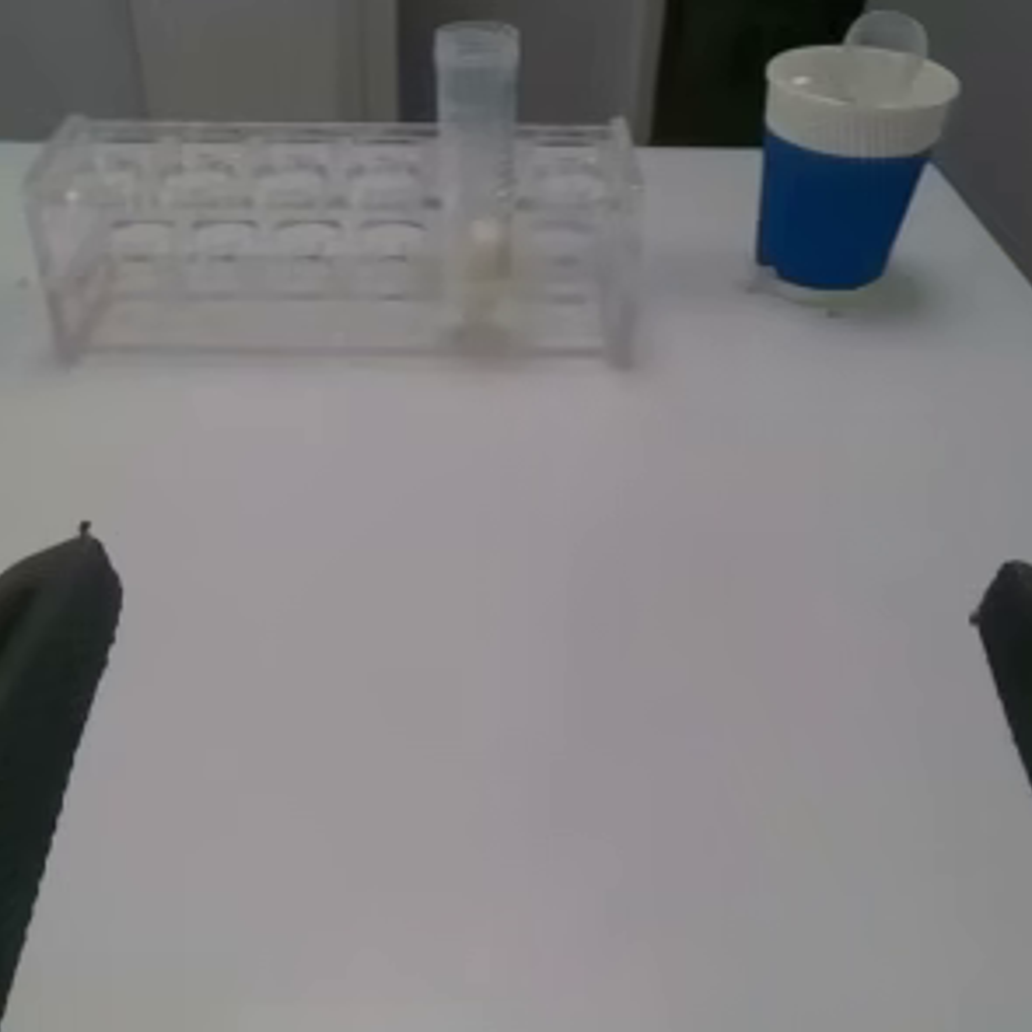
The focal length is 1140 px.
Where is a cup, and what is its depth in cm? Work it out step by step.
Pixel: (855, 134)
Edge pixels: (765, 166), (918, 176)
Apparent size = sqrt((918 - 765)^2 + (176 - 166)^2) = 153 px
Real size ≈ 6.3 cm
Depth = focal length * real size / apparent size = 1140 * 6.3 / 153 = 46.9 cm
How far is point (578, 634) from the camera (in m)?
0.354
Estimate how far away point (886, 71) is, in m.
0.482
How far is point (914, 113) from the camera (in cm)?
45.1
